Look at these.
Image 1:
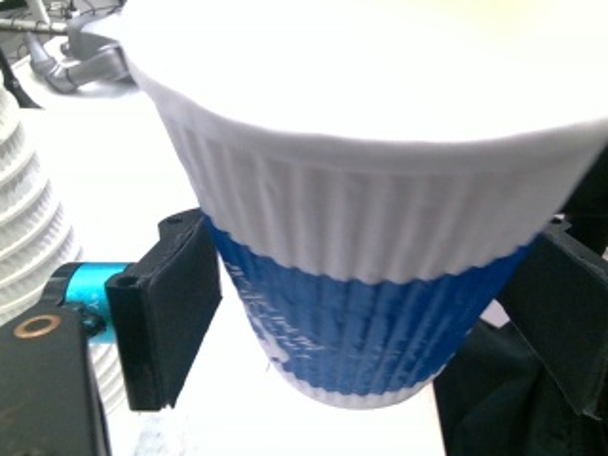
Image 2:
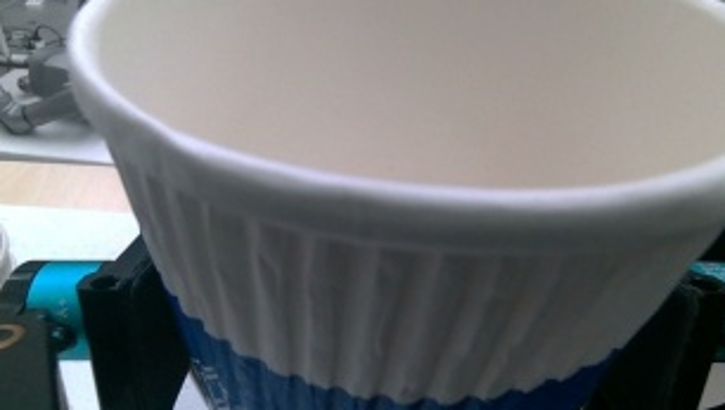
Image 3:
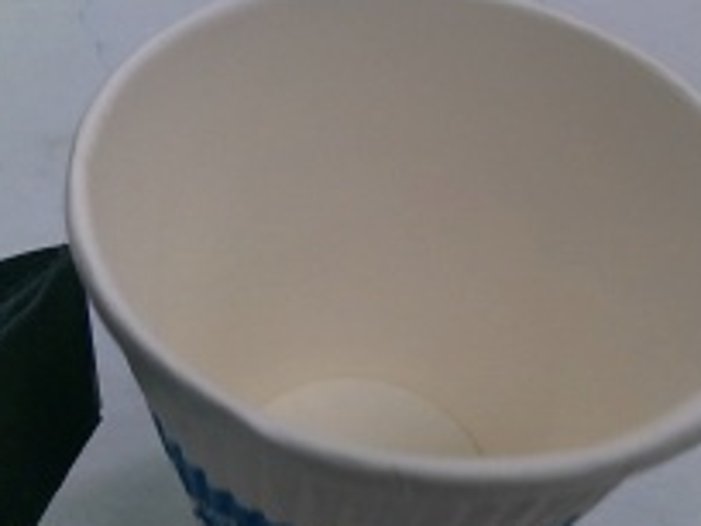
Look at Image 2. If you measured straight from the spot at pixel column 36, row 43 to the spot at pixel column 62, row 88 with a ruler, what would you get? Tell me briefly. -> Looks like 0.899 m.
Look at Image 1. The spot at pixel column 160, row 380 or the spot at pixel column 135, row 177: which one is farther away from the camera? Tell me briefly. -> Looks like the spot at pixel column 135, row 177.
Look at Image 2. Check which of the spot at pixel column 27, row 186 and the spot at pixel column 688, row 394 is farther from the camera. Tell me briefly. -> I'd go with the spot at pixel column 27, row 186.
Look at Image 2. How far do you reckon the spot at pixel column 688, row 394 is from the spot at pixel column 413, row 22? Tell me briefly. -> I get 0.083 m.
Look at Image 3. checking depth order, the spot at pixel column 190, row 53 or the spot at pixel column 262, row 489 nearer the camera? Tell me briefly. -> Going with the spot at pixel column 262, row 489.
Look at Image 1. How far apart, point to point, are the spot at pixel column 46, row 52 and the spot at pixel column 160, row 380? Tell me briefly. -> They're about 2.230 m apart.
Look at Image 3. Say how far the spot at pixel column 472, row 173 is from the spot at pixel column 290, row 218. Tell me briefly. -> Around 0.027 m.
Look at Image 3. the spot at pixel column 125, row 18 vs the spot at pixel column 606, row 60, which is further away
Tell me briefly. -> My answer is the spot at pixel column 125, row 18.
